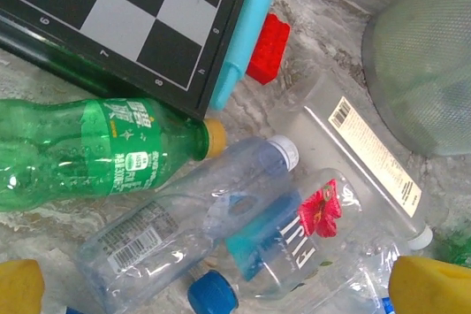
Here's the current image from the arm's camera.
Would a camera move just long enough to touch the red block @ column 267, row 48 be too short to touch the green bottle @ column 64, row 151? no
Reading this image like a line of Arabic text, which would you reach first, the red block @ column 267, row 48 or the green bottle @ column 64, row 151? the red block
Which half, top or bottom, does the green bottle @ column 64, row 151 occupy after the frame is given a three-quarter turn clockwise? bottom
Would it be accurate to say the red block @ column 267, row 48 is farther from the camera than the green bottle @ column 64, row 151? yes
